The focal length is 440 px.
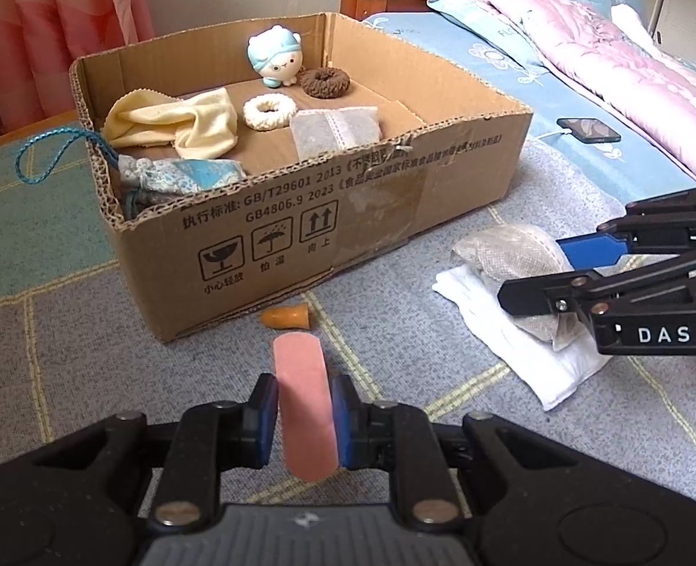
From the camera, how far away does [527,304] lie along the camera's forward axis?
200 millimetres

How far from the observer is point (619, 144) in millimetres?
710

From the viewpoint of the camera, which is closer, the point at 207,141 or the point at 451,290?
the point at 451,290

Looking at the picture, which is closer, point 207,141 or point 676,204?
point 676,204

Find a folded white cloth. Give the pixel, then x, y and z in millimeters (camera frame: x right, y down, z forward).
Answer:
(517, 351), at (85, 34, 206)

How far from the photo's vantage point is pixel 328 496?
16.2 cm

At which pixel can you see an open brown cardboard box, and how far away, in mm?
(312, 215), 194 mm

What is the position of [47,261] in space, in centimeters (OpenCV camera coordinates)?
(-18.0, -1.3, 21.8)

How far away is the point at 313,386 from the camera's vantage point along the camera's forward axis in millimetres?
154

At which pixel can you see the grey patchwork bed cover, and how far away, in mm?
(77, 345), 188 mm

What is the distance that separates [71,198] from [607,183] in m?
0.75

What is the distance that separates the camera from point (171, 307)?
0.18 m

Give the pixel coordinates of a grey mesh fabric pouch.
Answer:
[505, 247]

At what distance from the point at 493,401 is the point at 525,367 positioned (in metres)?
0.02

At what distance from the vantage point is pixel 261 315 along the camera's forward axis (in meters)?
0.21

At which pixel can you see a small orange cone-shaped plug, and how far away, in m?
(286, 318), 0.209 m

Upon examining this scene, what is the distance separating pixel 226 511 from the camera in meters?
0.06

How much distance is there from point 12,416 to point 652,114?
3.521 feet

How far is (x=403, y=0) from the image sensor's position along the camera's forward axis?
3.517ft

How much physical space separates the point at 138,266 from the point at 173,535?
122mm

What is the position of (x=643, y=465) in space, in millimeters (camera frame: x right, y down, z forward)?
(161, 96, 180)
